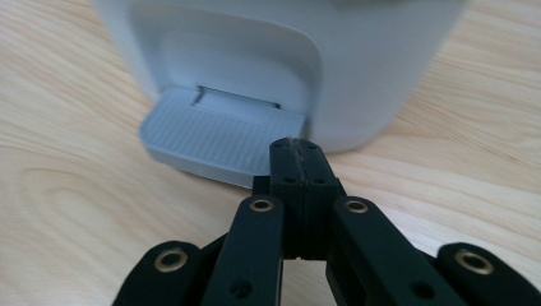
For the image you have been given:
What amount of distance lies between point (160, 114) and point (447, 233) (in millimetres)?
149

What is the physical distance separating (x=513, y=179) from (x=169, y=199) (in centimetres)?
17.6

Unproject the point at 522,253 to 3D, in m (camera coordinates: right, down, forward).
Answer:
(0.112, 0.045, 0.122)

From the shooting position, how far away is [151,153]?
0.131m

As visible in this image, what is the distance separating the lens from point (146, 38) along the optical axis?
0.429ft

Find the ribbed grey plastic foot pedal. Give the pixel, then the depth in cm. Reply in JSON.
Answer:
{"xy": [220, 144], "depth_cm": 13.1}

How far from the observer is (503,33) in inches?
8.42

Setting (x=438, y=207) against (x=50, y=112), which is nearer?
(x=438, y=207)

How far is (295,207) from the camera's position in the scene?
8.0 cm

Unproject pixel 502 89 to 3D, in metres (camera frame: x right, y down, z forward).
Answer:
(0.151, -0.041, 0.180)

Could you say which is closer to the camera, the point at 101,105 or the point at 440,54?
the point at 101,105

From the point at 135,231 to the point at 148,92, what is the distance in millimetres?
83

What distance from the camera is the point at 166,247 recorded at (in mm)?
61

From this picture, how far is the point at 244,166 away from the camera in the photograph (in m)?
0.106

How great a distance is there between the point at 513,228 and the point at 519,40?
0.539ft

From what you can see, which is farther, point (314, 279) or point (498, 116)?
point (498, 116)

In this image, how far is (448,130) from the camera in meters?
0.160

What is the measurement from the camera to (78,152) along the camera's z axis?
0.489ft
